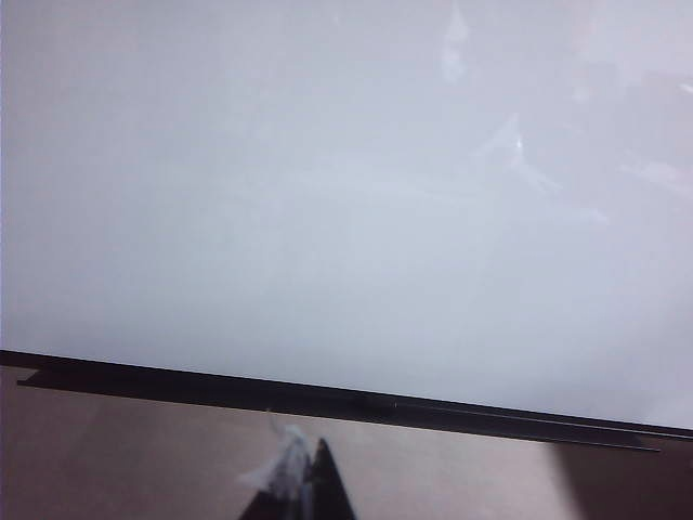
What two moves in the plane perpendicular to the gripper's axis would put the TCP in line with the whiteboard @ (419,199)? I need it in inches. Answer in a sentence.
In the tool frame, pointing the fingers straight at the whiteboard @ (419,199) calls for a shift of 2.3 inches to the right and 3.0 inches down.

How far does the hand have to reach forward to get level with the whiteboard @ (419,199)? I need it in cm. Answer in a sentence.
Measured along the approach axis, the fingertips are short of the whiteboard @ (419,199) by 32.1 centimeters.

